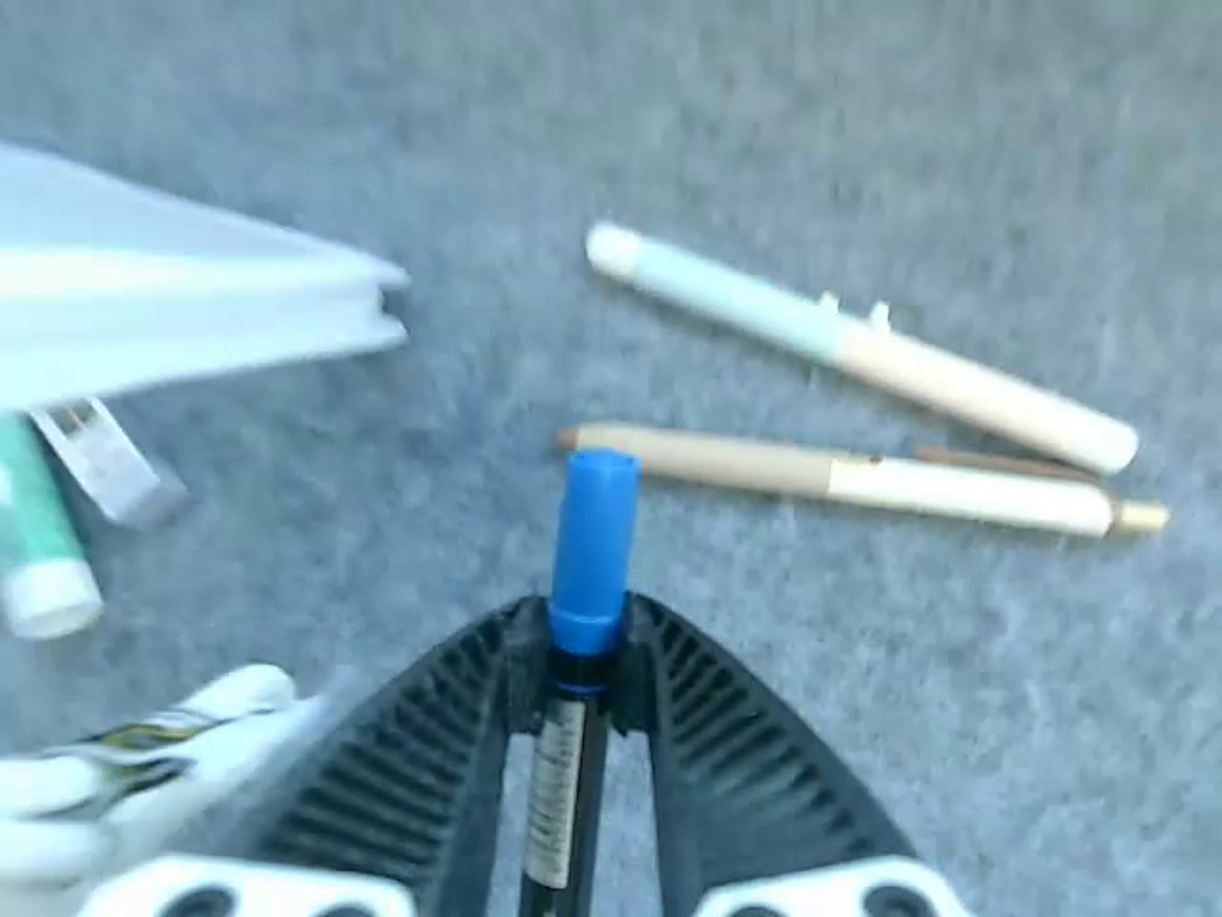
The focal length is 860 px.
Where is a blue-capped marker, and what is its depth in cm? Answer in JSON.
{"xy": [594, 522], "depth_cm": 12.0}
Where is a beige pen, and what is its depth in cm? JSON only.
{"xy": [860, 484], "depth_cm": 20.7}
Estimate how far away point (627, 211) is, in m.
0.24
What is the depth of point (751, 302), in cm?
22.1
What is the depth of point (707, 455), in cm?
21.2
